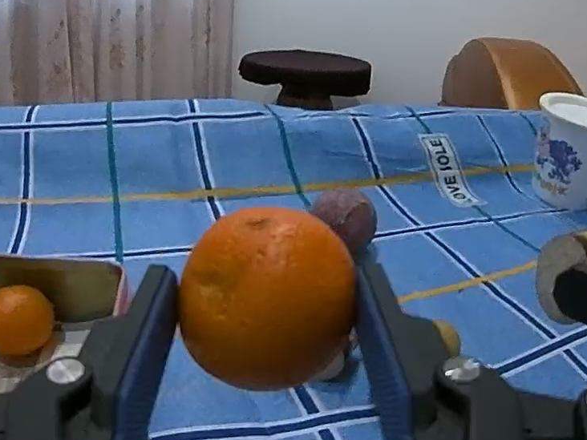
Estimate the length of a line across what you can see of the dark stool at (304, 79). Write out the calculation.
Actual size: about 57.7 cm
Opposite edges: (239, 73), (369, 85)
Apparent size = sqrt((369 - 239)^2 + (85 - 73)^2) = 131 px
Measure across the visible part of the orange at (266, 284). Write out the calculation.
Actual size: about 4.3 cm
Opposite edges: (266, 207), (266, 389)
Apparent size = 389 - 207 = 182 px
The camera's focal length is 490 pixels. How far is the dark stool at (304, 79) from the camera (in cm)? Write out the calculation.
Depth = focal length * actual size / apparent size = 490 * 57.7 / 131 = 215.8 cm
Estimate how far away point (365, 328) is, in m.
0.102
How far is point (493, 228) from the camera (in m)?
0.378
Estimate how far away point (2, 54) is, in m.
1.194
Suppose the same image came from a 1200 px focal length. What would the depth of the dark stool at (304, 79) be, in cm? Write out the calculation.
Depth = focal length * actual size / apparent size = 1200 * 57.7 / 131 = 528.5 cm
